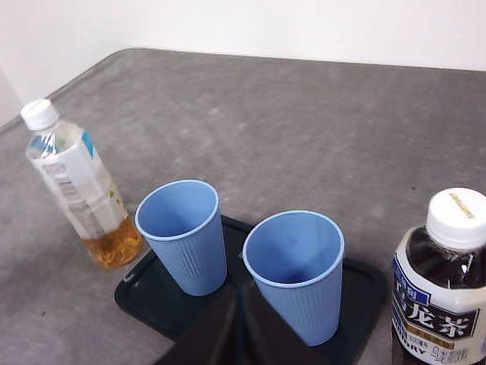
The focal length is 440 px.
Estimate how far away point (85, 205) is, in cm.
46.6
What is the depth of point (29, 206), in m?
0.672
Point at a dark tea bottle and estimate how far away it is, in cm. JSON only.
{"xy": [454, 270], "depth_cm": 25.0}
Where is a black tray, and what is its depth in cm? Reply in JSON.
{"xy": [149, 295], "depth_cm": 49.1}
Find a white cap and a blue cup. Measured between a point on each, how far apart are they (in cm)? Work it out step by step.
White cap: at (460, 218), depth ≈ 24.1 cm
Blue cup: at (177, 216), depth ≈ 46.9 cm
Offset in the image plane ≈ 18.5 cm
Depth offset = 46.9 − 24.1 = 22.8 cm
Straight-line distance = √(offset in the image plane² + depth offset²) = √(18.5² + 22.8²) = 29.4 cm
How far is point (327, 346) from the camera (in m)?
0.402
